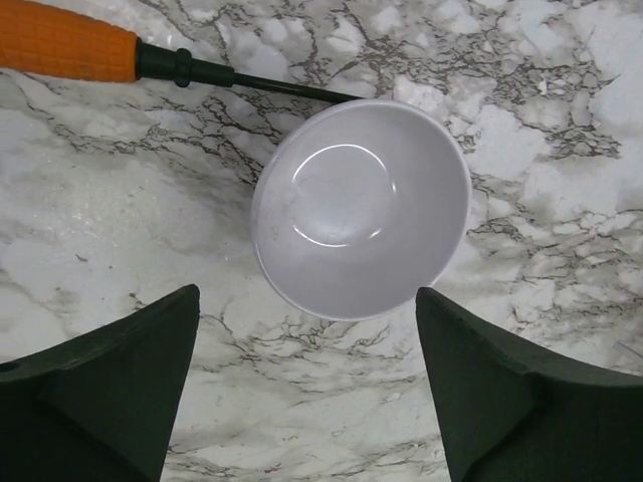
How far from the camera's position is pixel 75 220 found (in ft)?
0.66

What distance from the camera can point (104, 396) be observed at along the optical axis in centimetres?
8.5

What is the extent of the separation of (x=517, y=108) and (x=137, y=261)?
24.5cm

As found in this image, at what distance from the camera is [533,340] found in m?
0.33

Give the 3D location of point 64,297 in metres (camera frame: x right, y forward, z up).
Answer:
(-0.144, 0.216, -0.029)

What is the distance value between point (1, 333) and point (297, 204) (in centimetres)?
17.8

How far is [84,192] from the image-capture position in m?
0.20

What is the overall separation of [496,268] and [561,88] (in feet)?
0.41

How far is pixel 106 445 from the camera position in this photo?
0.282 ft

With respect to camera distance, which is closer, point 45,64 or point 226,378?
point 45,64

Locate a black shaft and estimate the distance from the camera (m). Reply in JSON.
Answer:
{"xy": [286, 87], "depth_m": 0.198}

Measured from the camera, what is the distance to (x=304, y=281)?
0.692ft

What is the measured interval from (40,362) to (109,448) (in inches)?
0.98

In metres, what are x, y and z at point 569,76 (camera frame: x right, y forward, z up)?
(0.153, 0.244, 0.106)

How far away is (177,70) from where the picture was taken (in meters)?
0.17

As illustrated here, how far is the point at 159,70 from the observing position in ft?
0.56

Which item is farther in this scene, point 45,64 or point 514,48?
point 514,48

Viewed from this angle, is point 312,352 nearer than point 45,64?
No

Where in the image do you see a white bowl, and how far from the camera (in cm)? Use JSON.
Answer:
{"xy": [361, 206], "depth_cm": 23.5}
